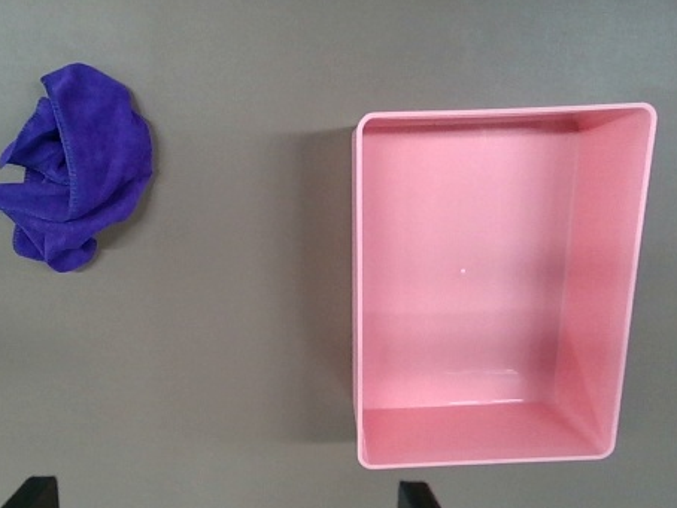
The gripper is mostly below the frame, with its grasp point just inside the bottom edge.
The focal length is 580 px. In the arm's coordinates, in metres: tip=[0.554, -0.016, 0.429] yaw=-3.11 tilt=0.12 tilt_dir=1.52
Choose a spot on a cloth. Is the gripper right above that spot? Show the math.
Cloth: at (84, 145)
Where the gripper would land: (260, 242)
Error right in the image ≈ -0.157 m
Error up in the image ≈ 0.099 m
Image right, in the arm's axes = (cos(yaw), sin(yaw)) = (cos(-3.11), sin(-3.11)) = (-1.000, -0.032)
Image up, in the arm's axes = (-sin(yaw), cos(yaw)) = (0.032, -1.000)
Move = error right × image right + error up × image up = -0.157 × (-1.000, -0.032) + 0.099 × (0.032, -1.000) = (0.160, -0.094) m
Target = tip + move = (0.554, -0.016) + (0.160, -0.094) = (0.714, -0.110) m
Distance to move = √(0.160² + (-0.094)²) = 0.186 m
Lined up (within 0.02 m)? 0.186 ≥ 0.02, so no
